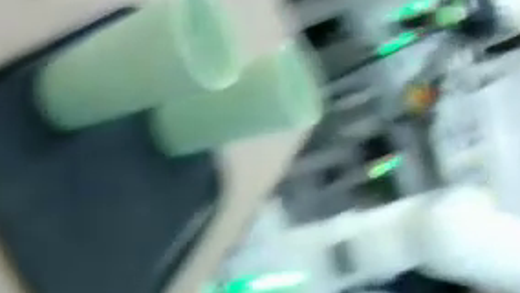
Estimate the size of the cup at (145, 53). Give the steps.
True span ~ 18.3 cm
Endpoints: (33, 85), (232, 29)
Apparent span = sqrt((232 - 33)**2 + (85 - 29)**2) = 207 px
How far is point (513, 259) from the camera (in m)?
0.914
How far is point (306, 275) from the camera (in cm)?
105.3
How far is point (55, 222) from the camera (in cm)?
55.0
